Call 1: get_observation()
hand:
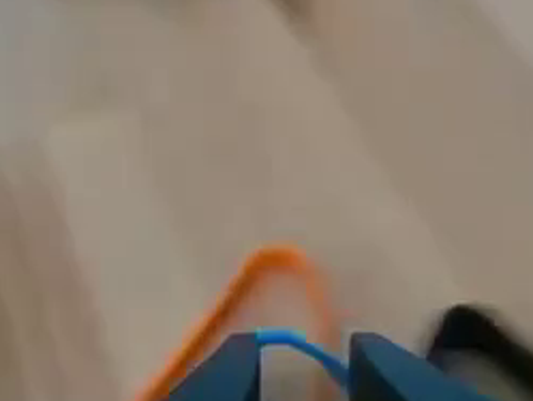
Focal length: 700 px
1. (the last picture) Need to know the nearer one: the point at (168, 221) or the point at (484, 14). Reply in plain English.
Looking at the point at (168, 221) and the point at (484, 14), what sits nearer the lens is the point at (168, 221).
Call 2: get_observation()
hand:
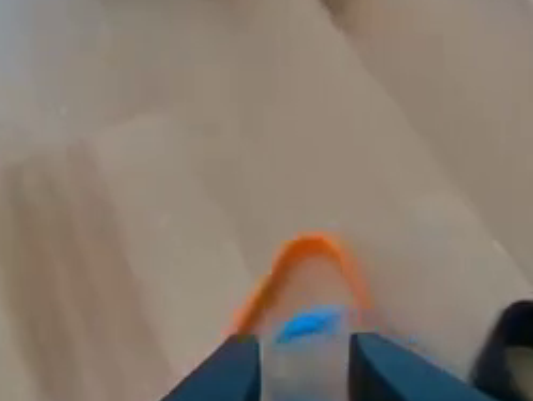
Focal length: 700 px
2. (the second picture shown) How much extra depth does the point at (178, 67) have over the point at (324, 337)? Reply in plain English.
Relative to the point at (324, 337), the point at (178, 67) is further back by 0.041 meters.
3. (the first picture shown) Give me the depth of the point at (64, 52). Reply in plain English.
Along the camera's viewing axis, the point at (64, 52) is 0.171 meters out.
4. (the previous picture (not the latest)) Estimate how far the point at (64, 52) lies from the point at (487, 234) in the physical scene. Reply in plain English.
Measured in 3D, the distance from the point at (487, 234) to the point at (64, 52) is 0.107 meters.
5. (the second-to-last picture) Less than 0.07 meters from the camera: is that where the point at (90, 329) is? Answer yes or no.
No.
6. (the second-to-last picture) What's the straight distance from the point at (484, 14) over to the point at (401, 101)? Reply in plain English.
The estimated distance from the point at (401, 101) to the point at (484, 14) is 0.038 meters.
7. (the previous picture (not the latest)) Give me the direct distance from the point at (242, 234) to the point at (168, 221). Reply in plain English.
The real-world distance between the point at (242, 234) and the point at (168, 221) is approximately 0.016 meters.
